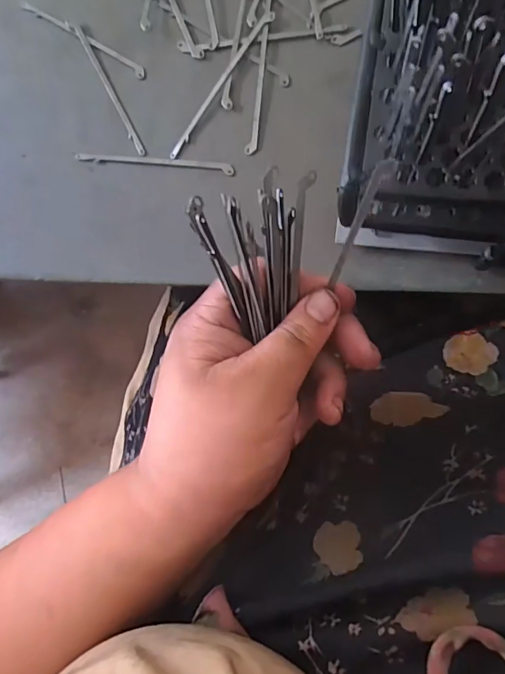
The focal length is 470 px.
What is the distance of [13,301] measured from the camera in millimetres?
861

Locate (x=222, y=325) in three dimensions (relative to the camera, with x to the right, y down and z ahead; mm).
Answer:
(-13, -5, 202)

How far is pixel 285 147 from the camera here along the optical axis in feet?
1.004

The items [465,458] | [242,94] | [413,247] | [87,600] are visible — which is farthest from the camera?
[242,94]

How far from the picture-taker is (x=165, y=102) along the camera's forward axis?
12.48 inches

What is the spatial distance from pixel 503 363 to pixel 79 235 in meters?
0.293

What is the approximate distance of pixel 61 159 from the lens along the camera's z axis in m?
0.327

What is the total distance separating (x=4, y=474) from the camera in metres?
0.883

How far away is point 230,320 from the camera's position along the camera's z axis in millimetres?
203

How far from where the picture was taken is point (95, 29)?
1.066 ft

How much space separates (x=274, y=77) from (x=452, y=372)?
222 millimetres

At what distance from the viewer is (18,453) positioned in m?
0.891

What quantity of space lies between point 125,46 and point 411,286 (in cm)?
25.3

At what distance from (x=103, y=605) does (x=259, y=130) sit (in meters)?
0.277

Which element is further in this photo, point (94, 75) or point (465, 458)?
point (94, 75)

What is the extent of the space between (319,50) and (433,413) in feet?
0.775

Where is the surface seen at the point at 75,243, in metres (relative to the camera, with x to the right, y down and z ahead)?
(-0.121, -0.064, 0.323)

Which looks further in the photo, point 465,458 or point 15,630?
point 465,458

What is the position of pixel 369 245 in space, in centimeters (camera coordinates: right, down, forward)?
(7.0, -5.4, 28.0)

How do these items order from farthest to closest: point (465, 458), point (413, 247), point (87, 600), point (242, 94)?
point (242, 94) > point (413, 247) > point (465, 458) > point (87, 600)

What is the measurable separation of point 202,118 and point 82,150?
0.087m

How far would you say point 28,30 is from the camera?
0.334 metres

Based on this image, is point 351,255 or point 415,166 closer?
point 415,166
